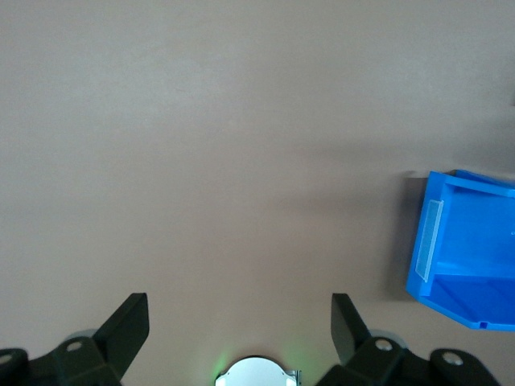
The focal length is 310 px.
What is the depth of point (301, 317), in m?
0.682
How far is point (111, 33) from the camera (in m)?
0.541
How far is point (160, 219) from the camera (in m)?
0.631
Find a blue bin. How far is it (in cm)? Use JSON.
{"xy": [462, 269], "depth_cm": 64.4}
